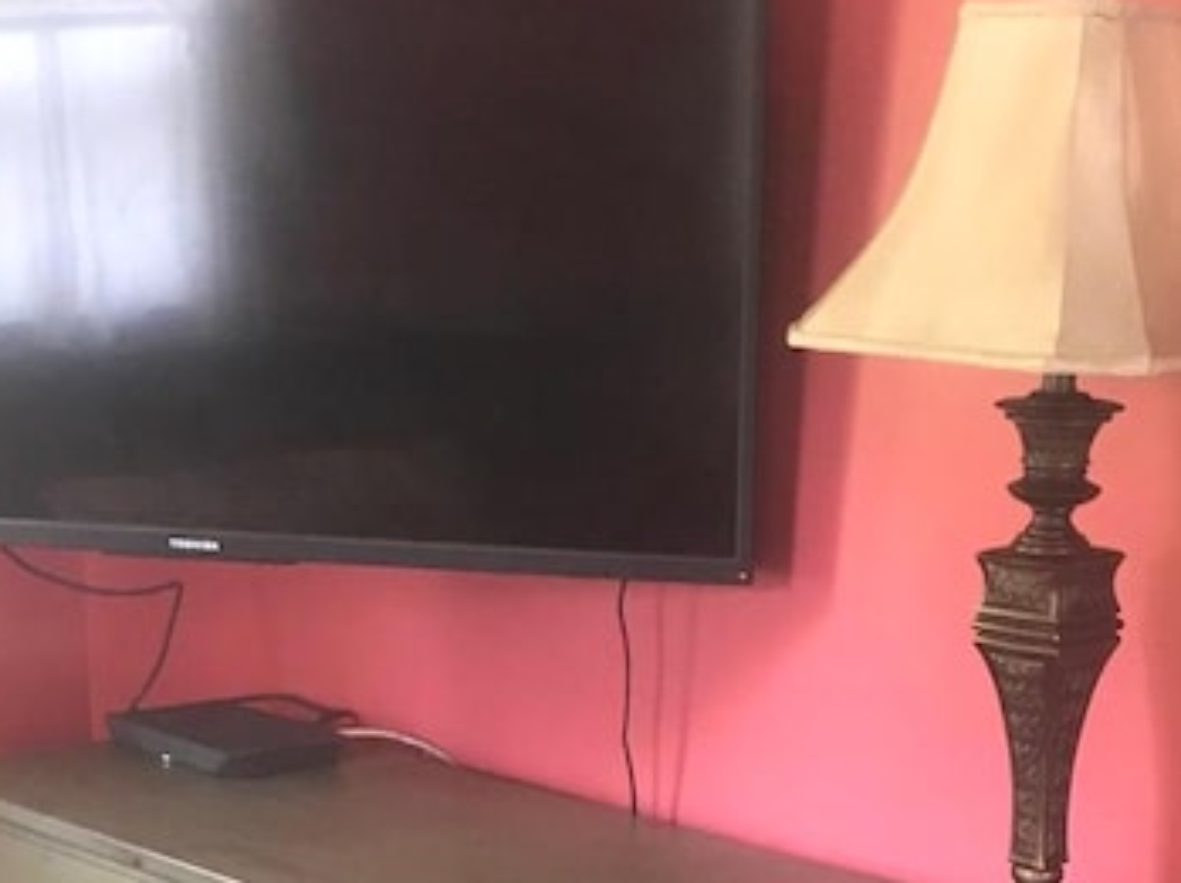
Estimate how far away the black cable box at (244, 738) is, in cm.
266.0
